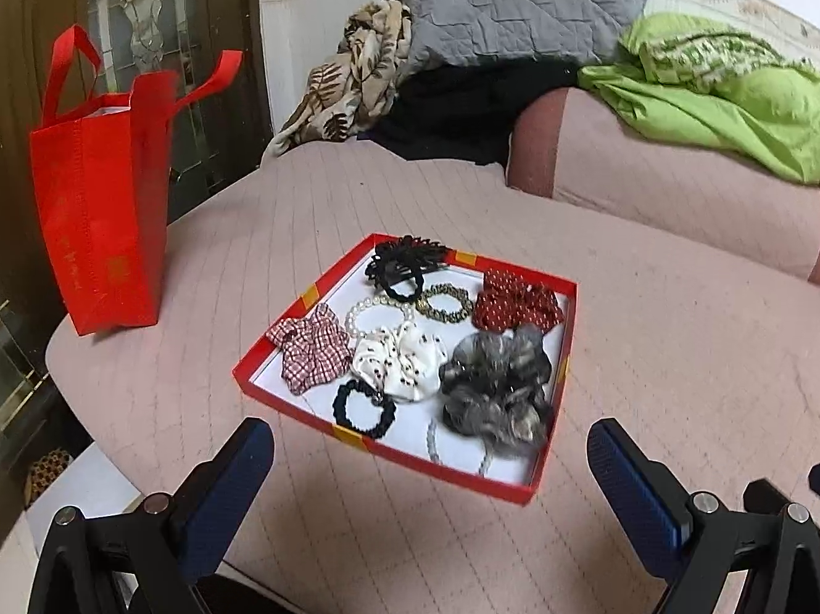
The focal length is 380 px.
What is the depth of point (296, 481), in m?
0.255
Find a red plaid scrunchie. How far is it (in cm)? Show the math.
Location: (508, 302)
Opposite edges: (478, 297), (562, 314)
Size in the image = sqrt((562 - 478)**2 + (314 - 297)**2) = 86 px
True size ~ 8.6 cm
Distance = focal length * true size / size in the image = 380 * 8.6 / 86 = 38.0 cm
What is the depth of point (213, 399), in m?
0.305
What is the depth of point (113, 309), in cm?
33.4
